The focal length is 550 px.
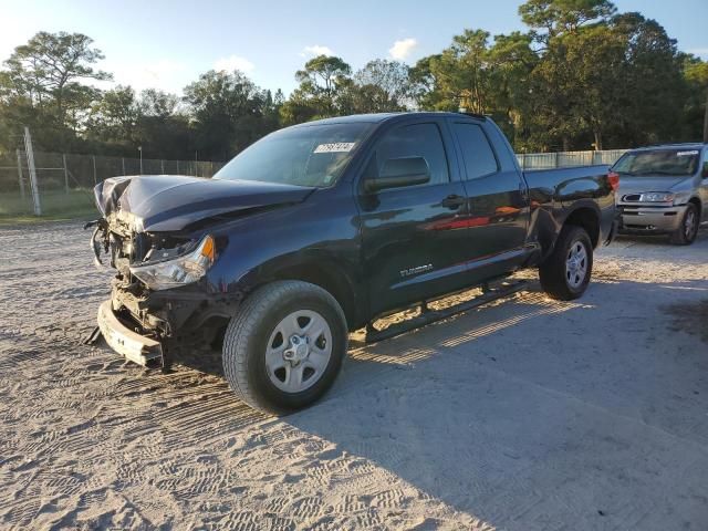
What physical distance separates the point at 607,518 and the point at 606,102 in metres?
47.4

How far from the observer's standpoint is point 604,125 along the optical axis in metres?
44.6

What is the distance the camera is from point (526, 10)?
2175 inches

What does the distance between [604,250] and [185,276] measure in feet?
27.5

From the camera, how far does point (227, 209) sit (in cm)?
339

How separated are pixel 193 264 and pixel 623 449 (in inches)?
106

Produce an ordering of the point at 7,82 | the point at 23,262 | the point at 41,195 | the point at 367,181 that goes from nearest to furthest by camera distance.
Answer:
the point at 367,181 < the point at 23,262 < the point at 41,195 < the point at 7,82

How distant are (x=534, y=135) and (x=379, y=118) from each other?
155 ft

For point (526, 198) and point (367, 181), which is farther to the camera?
point (526, 198)

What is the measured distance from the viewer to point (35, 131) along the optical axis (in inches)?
1871

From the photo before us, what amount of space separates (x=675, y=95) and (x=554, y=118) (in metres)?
9.03

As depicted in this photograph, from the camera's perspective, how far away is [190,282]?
324 cm

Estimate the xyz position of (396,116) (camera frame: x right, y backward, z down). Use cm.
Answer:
(35, -450, -121)

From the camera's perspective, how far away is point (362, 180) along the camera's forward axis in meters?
3.96

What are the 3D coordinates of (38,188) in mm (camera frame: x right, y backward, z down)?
(-11571, -20266, -2817)

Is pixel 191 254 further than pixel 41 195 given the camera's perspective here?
No

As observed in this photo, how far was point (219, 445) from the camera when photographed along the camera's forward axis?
321 cm

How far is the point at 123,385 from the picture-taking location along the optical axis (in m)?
4.02

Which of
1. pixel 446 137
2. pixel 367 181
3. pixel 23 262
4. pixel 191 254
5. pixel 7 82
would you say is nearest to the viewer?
pixel 191 254

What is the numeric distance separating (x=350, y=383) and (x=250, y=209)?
1496 mm

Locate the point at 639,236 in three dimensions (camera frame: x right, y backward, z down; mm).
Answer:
(5731, -11086, -587)

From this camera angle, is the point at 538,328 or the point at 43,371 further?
the point at 538,328

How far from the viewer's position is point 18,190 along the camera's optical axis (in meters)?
21.7
